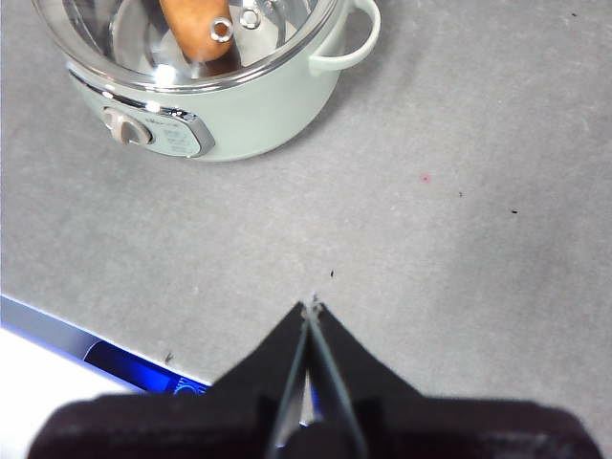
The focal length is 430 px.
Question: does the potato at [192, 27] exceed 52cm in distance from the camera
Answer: No.

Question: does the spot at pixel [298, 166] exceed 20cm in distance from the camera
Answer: Yes.

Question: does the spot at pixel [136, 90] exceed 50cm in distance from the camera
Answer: No.

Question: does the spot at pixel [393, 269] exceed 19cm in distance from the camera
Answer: Yes.

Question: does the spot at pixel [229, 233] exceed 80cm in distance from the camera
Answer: No.

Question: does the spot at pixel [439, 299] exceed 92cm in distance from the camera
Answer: No.

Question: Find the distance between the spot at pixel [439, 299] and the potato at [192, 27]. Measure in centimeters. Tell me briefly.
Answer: The Euclidean distance from the spot at pixel [439, 299] to the potato at [192, 27] measures 31.9cm.

